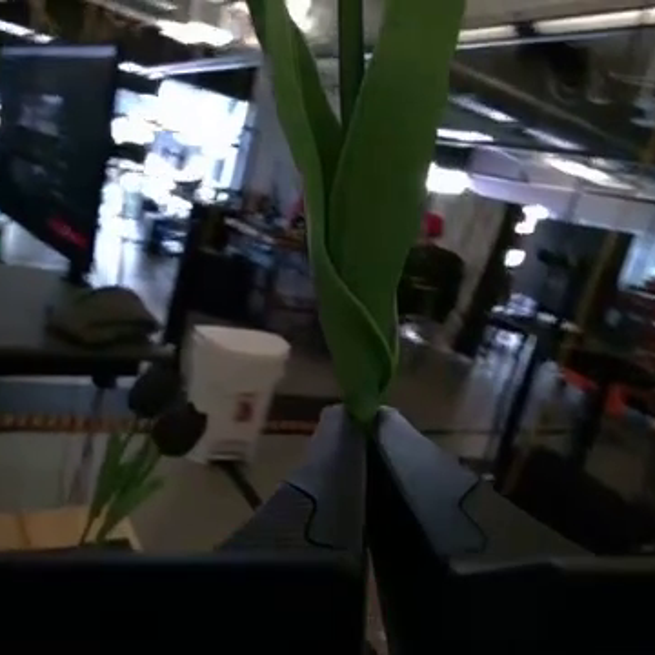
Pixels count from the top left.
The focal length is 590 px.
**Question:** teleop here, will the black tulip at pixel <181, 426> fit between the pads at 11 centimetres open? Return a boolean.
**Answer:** True

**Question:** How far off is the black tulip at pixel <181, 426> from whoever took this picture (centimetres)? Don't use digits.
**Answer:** Forty-eight centimetres

